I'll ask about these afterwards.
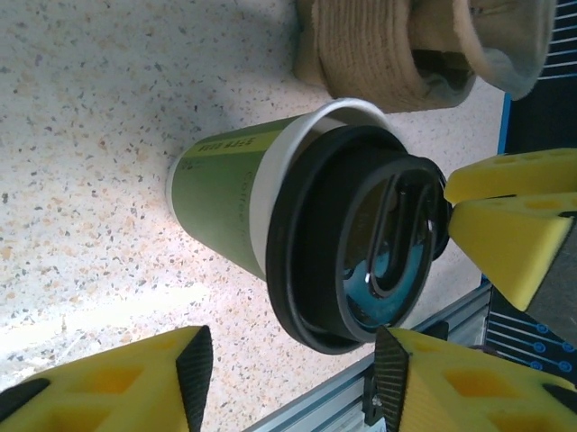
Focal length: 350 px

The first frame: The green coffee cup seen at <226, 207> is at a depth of 6 in.
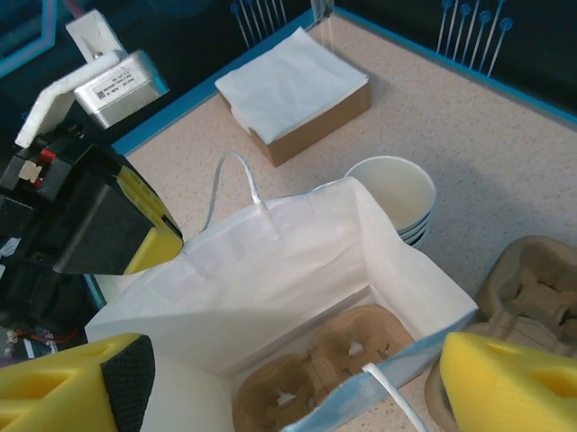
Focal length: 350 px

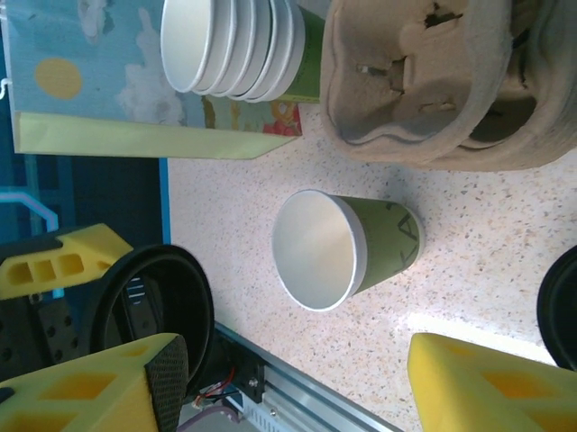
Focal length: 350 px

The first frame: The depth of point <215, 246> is 6 in.
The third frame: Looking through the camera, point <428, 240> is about 12 in away.
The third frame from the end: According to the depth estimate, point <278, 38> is 9 in from the camera.
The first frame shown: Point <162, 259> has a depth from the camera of 8 in.
